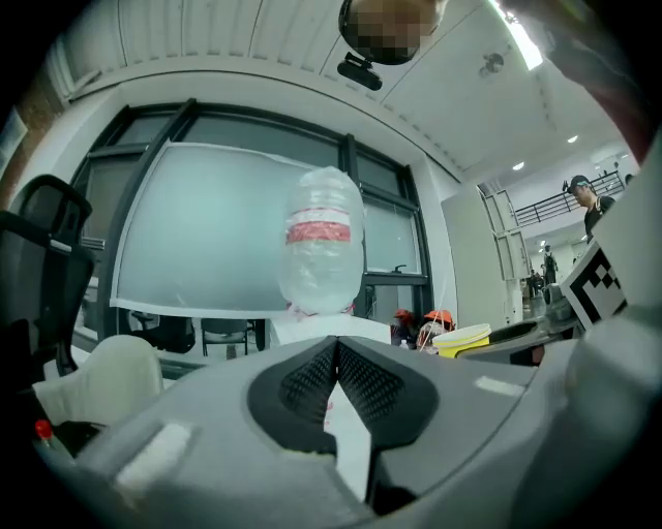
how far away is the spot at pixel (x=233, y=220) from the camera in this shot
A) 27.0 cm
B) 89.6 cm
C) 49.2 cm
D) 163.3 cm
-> B
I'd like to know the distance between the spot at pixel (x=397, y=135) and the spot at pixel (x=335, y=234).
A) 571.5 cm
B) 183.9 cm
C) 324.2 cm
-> B
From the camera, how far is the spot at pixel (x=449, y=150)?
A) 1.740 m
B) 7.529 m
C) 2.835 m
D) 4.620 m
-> A
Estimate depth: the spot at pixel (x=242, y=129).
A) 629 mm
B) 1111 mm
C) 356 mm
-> B
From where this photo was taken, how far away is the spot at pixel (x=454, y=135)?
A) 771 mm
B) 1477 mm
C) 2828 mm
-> B
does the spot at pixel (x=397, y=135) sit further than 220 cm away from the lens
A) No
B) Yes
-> A
